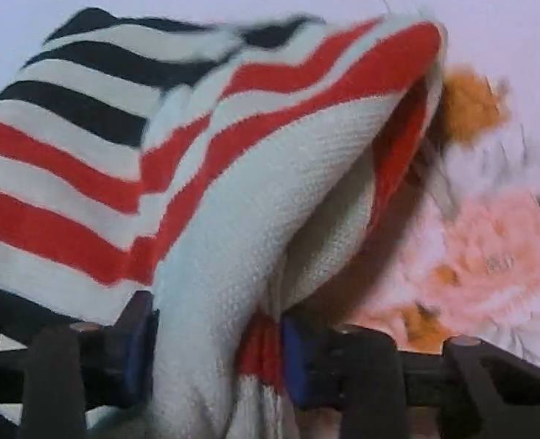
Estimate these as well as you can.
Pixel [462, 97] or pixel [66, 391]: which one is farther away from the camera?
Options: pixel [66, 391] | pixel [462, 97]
pixel [462, 97]
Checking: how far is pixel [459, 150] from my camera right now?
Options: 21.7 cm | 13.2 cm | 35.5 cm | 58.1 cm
21.7 cm
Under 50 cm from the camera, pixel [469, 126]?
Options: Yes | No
Yes
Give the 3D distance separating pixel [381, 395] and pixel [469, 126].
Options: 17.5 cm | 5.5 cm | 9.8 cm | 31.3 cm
17.5 cm
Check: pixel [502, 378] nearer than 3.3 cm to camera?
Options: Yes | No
No
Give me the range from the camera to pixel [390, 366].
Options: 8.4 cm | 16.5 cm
8.4 cm
